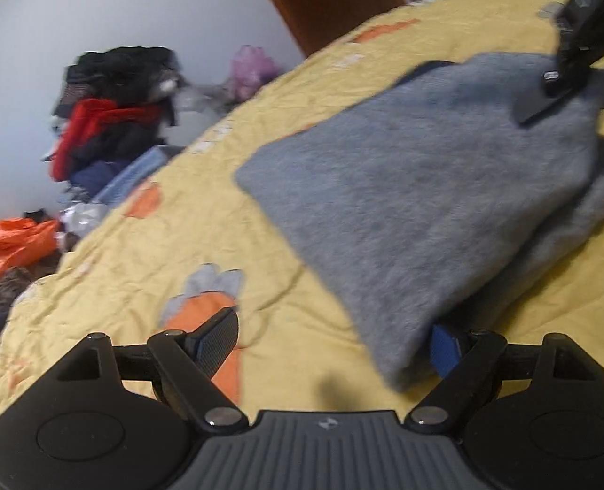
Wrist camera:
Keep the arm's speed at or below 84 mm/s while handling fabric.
From the camera, how far is the small grey knit garment at (406,180) in centimeters? 17.7 centimetres.
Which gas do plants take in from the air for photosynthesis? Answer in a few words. Carbon dioxide
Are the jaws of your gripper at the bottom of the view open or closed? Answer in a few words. They are open
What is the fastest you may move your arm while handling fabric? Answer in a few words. 84 mm/s
What distance separates the yellow bedspread at (217,246) from the camera in centimeters? 33.7 centimetres.
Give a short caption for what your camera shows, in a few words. Gripper handling a garment on floral bedding
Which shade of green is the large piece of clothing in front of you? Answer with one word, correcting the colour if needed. Grey
